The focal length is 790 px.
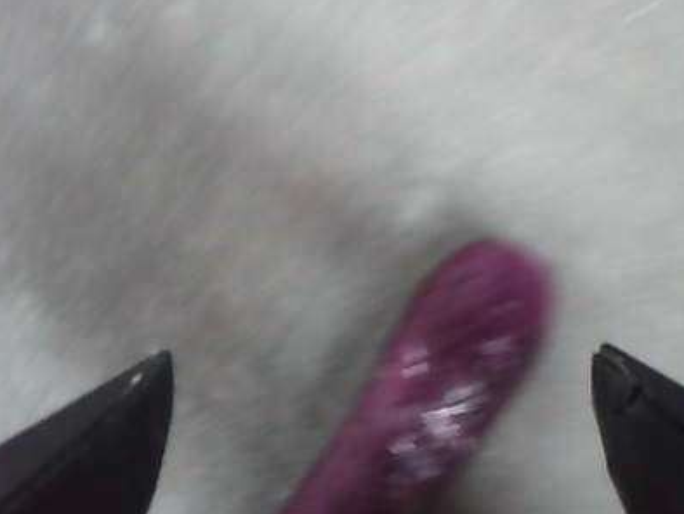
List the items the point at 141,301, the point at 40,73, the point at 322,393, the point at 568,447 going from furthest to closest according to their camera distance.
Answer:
the point at 40,73, the point at 141,301, the point at 322,393, the point at 568,447

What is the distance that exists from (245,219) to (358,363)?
0.209 feet

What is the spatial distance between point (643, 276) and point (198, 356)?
147 mm

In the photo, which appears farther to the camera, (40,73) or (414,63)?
(40,73)

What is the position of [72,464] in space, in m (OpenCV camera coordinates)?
(-0.032, 0.025, 0.099)

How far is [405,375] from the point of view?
21.6cm

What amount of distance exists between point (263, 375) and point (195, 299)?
3.6 cm

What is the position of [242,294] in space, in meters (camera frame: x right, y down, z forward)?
(-0.034, 0.013, 0.270)

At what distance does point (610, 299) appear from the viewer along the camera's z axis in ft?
0.786

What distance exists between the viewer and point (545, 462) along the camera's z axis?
0.781 feet

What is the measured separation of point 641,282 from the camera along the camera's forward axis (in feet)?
0.780

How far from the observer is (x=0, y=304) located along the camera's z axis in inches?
11.52

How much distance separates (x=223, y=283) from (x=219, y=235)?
17mm

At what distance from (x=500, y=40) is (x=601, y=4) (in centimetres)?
3.5

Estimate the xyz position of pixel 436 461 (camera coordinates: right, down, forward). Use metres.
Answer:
(0.026, 0.055, 0.217)

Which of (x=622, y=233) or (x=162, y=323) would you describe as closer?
(x=622, y=233)

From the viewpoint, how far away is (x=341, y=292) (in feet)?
0.859

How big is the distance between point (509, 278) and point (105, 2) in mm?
190

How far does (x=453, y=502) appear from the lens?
24.3cm

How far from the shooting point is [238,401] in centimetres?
26.5

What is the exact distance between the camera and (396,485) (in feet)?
0.712

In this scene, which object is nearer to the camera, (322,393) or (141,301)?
(322,393)

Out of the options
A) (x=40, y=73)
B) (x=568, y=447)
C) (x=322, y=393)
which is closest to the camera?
(x=568, y=447)
